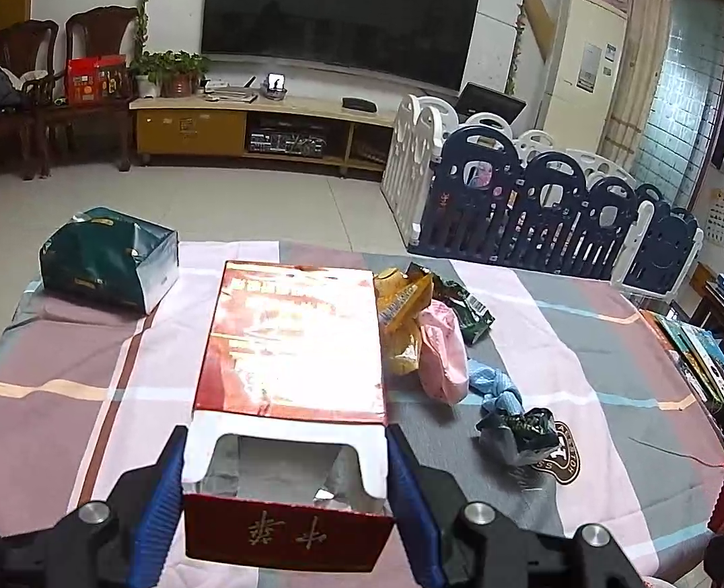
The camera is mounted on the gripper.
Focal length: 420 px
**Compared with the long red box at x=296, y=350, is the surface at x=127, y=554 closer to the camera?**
yes

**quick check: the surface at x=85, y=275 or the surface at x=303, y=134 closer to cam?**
surface at x=85, y=275

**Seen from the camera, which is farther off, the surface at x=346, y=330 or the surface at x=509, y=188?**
surface at x=509, y=188

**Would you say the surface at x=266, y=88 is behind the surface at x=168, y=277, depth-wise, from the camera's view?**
yes

